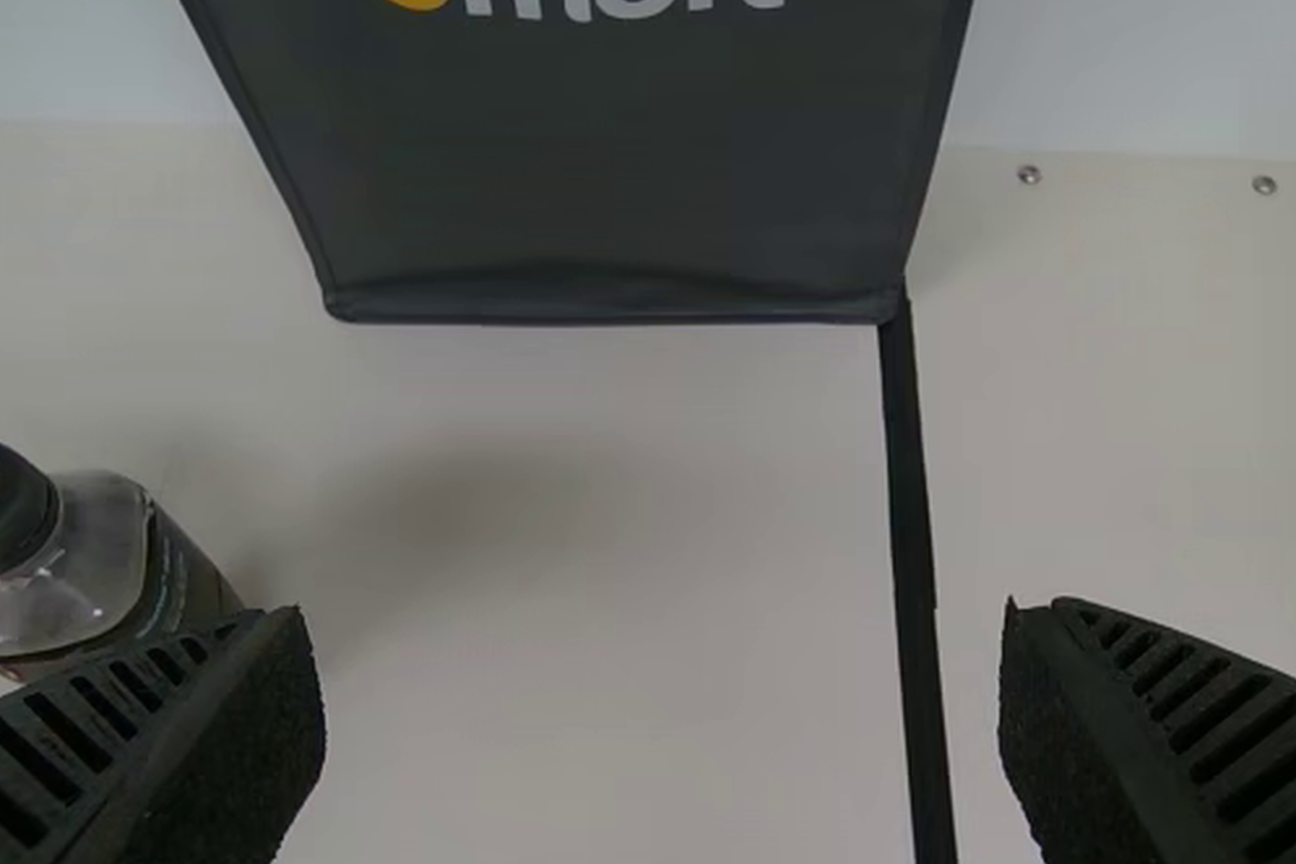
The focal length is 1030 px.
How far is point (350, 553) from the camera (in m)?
0.471
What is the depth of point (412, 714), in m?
0.440
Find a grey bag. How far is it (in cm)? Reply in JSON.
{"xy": [508, 131], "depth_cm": 41.4}
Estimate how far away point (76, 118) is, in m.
0.574
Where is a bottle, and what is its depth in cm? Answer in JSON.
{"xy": [63, 568], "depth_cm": 31.9}
